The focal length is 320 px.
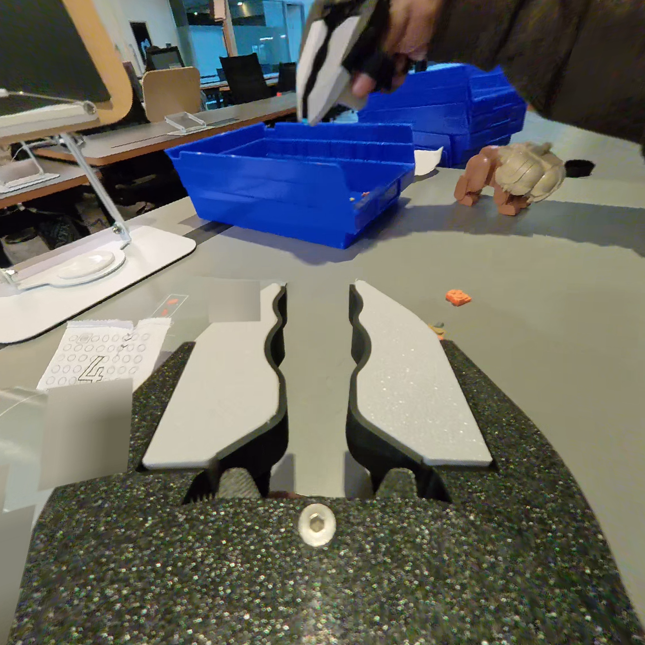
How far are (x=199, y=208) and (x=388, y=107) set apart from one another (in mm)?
463

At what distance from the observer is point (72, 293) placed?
347mm

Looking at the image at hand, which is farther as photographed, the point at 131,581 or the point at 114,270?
the point at 114,270

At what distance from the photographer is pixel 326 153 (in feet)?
1.704

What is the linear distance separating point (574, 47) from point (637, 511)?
376mm

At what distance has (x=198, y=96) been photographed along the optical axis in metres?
1.760

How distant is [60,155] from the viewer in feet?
4.902

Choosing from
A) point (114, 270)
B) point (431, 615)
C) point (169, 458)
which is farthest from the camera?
point (114, 270)

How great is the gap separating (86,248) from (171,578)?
52.1 centimetres

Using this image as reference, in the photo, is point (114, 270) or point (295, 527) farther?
point (114, 270)

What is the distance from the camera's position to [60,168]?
1.418 meters

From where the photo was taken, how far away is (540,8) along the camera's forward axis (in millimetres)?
269

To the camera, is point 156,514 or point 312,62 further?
point 312,62

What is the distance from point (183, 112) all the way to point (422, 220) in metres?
1.923

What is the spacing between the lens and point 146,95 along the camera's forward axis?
59.49 inches

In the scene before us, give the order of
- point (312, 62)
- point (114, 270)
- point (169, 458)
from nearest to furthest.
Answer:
point (169, 458)
point (312, 62)
point (114, 270)

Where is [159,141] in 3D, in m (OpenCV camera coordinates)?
(-0.795, -0.894, 1.491)

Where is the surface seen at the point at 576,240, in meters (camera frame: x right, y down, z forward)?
(0.291, -0.096, 0.359)

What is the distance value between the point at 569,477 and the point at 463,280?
0.927 feet

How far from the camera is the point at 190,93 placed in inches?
66.94

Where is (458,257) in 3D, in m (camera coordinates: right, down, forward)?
(0.152, -0.075, 0.351)

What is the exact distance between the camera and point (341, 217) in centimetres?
34.9
